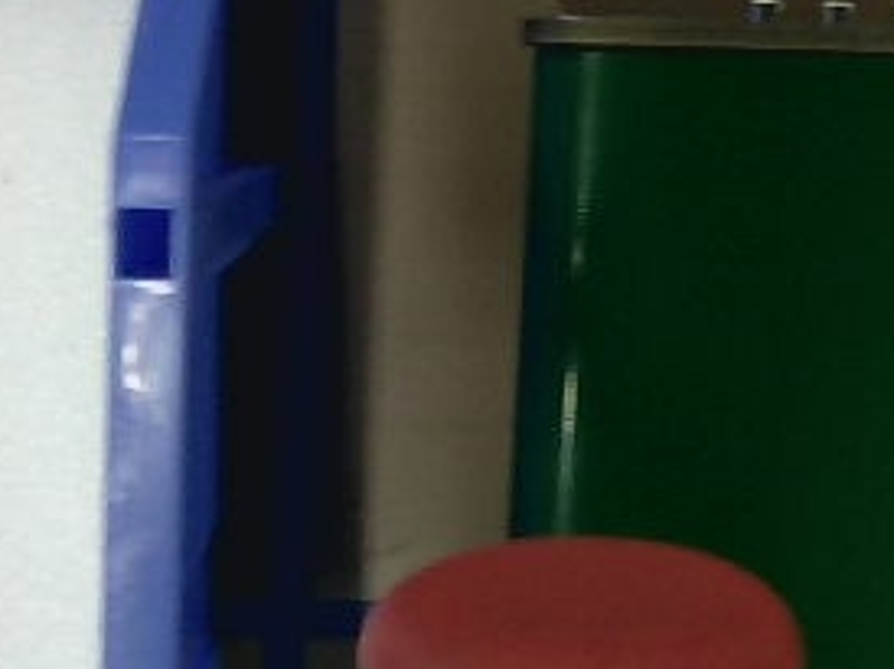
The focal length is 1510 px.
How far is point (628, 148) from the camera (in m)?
0.290
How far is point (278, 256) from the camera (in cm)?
36.2
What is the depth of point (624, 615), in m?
0.152
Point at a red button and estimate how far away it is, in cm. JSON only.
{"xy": [572, 660], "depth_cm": 14.3}
